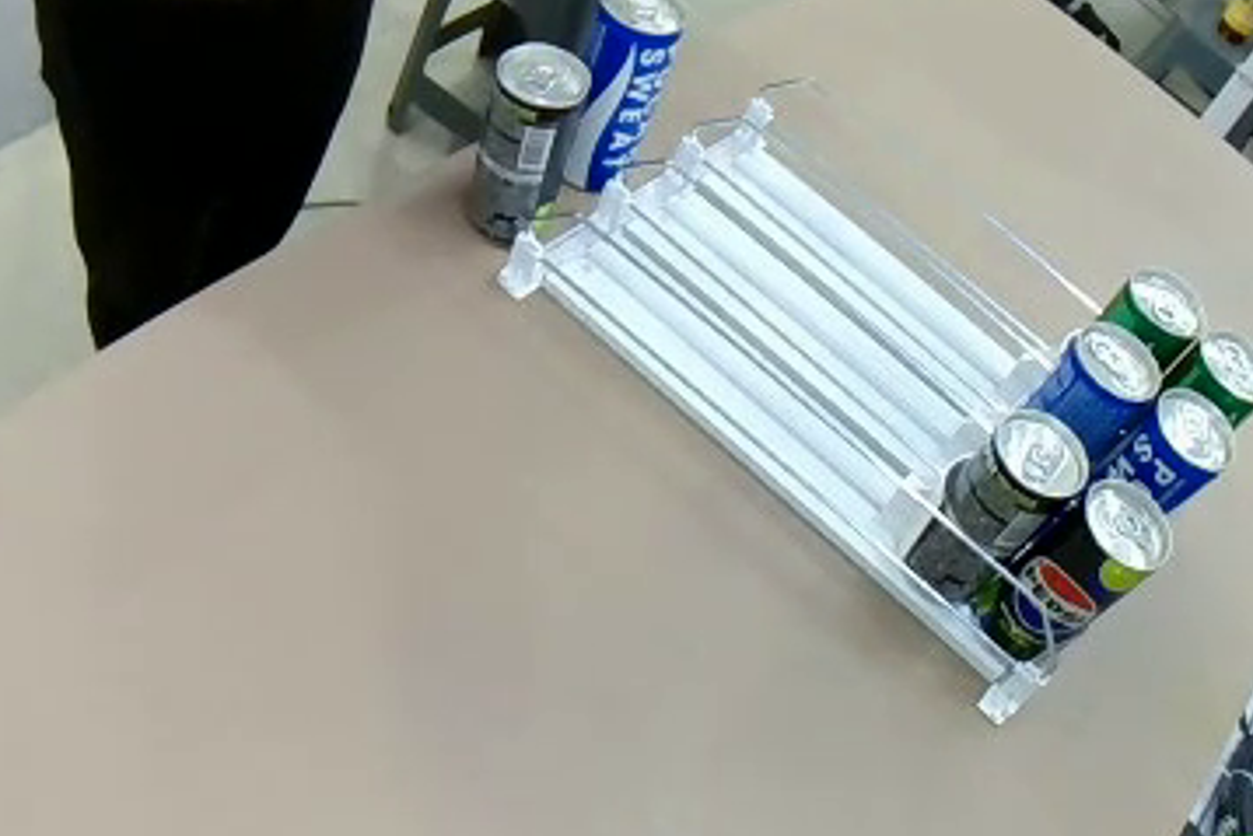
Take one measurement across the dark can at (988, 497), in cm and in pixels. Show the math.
Physical size ≈ 5.2 cm
Endpoints: (955, 465), (1027, 536)
Size in pixels = √((1027 - 955)² + (536 - 465)²) = 101 px
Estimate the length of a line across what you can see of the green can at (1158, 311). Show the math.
Physical size ≈ 5.0 cm
Endpoints: (1127, 284), (1193, 342)
Size in pixels = √((1193 - 1127)² + (342 - 284)²) = 88 px
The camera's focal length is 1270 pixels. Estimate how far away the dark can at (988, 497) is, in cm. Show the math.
Distance from the camera = focal length · physical size / size in pixels = 1270 · 5.2 / 101 = 65.4 cm
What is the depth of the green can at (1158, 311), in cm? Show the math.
Distance from the camera = focal length · physical size / size in pixels = 1270 · 5.0 / 88 = 72.2 cm
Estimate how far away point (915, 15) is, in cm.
102.5
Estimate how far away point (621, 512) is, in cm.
65.9
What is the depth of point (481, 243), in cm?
72.0
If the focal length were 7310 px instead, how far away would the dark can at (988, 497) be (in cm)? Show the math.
Distance from the camera = focal length · physical size / size in pixels = 7310 · 5.2 / 101 = 376.4 cm
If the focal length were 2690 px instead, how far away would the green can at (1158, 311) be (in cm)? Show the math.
Distance from the camera = focal length · physical size / size in pixels = 2690 · 5.0 / 88 = 152.8 cm
